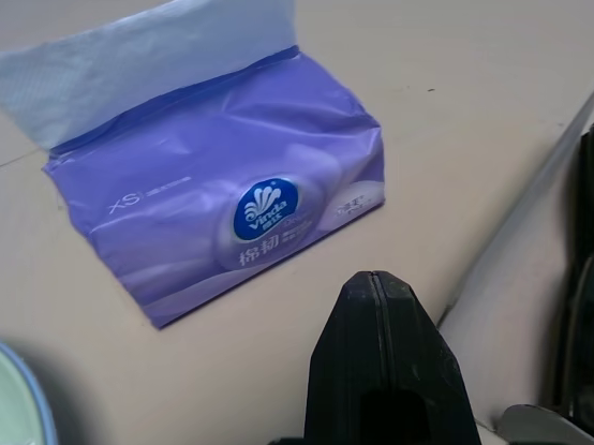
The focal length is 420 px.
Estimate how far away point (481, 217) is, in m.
0.193
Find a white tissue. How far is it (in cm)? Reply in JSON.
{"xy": [61, 87], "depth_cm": 13.4}
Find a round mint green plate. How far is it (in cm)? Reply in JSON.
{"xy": [21, 417], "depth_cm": 13.1}
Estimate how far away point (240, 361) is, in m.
0.159
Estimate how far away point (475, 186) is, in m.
0.208
